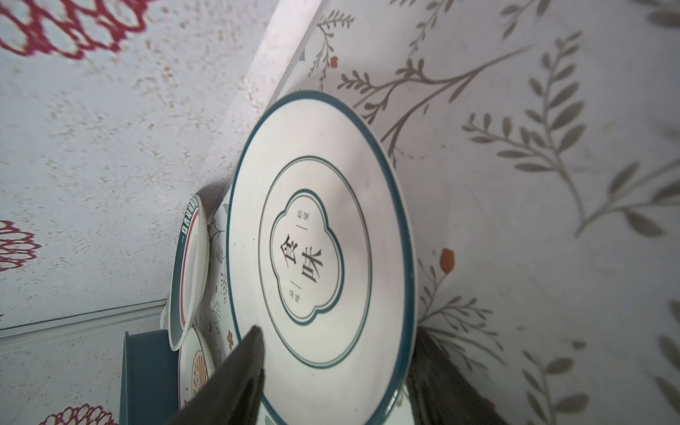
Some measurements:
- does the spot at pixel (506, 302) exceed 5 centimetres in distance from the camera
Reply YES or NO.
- YES.
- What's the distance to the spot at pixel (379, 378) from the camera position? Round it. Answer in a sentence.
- The camera is 10 centimetres from the spot at pixel (379, 378).
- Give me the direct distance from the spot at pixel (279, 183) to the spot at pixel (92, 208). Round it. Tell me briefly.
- Straight line: 30 centimetres.
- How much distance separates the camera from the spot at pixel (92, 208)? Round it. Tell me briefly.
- 30 centimetres.
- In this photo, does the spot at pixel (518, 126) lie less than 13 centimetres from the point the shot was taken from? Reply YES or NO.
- YES.
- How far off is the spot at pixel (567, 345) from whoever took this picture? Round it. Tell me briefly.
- 7 centimetres, roughly.
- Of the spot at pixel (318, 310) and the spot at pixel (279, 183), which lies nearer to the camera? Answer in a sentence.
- The spot at pixel (318, 310) sits closer.
